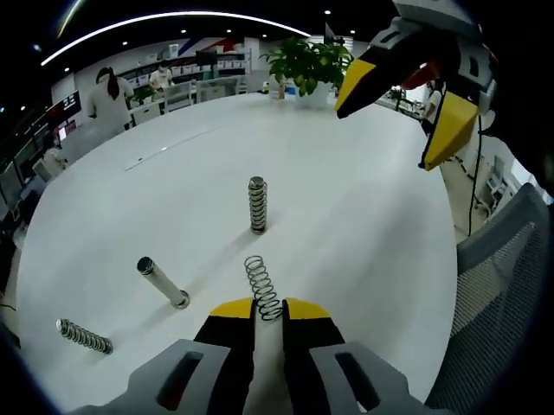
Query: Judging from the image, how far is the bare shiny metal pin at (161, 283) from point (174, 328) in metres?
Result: 0.048
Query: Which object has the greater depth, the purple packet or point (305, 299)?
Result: not in view
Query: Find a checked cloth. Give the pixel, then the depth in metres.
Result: no checked cloth in this image
